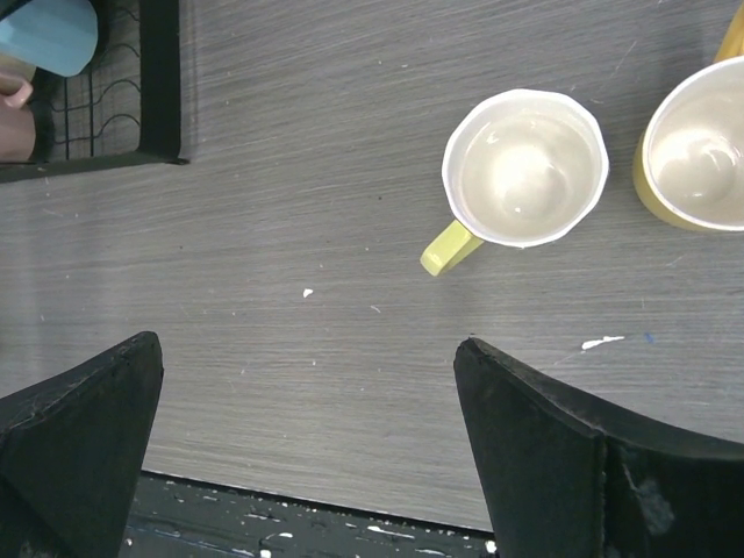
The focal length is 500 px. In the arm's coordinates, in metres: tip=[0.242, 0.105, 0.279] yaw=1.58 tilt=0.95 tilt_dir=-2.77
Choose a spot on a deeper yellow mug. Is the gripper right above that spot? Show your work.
Deeper yellow mug: pixel (724, 167)
Spot straight below the gripper: (466, 305)
Offset right in the picture: about 0.160 m
Offset up in the picture: about 0.090 m
Picture right, in the arm's axes = (cos(yaw), sin(yaw)) = (cos(1.58), sin(1.58)) = (-0.009, 1.000)
Picture up, in the arm's axes = (-sin(yaw), cos(yaw)) = (-1.000, -0.009)
Move = offset right * picture right + offset up * picture up = 0.160 * (-0.009, 1.000) + 0.090 * (-1.000, -0.009) = (-0.091, 0.159) m
New position = tip + move = (0.242, 0.105) + (-0.091, 0.159) = (0.151, 0.264) m
Distance to move = sqrt((-0.091)^2 + 0.159^2) = 0.183 m
Lined up (within 0.02 m)? 0.183 >= 0.02, so no
